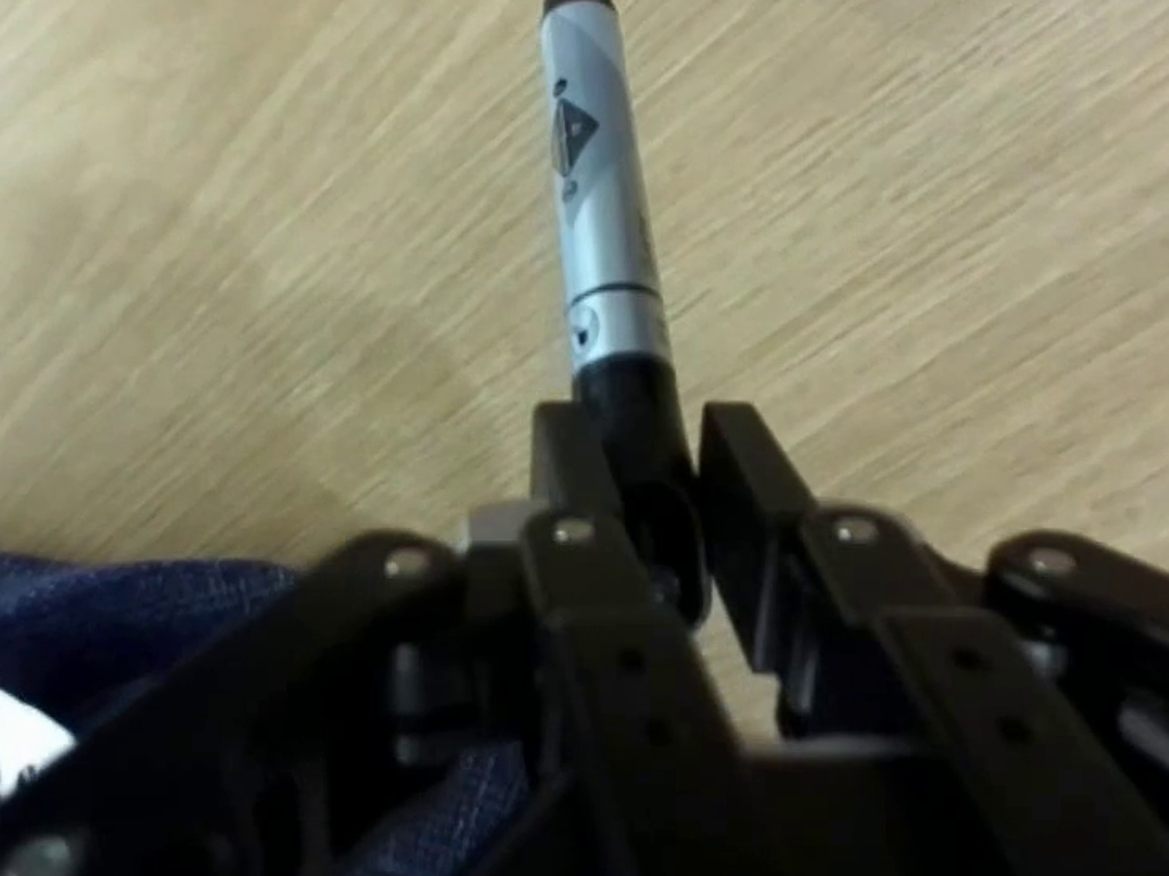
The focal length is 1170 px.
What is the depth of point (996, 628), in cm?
10.2
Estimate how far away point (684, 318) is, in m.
0.254
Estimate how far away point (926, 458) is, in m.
0.239
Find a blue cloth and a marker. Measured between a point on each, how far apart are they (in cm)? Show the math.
Blue cloth: at (78, 633), depth: about 26.4 cm
Marker: at (622, 375), depth: about 17.4 cm
Offset across the image: about 12.4 cm
Depth offset = 26.4 - 17.4 = 9.0 cm
Distance = sqrt(offset across the image^2 + depth offset^2) = sqrt(12.4^2 + 9.0^2) = 15.3 cm
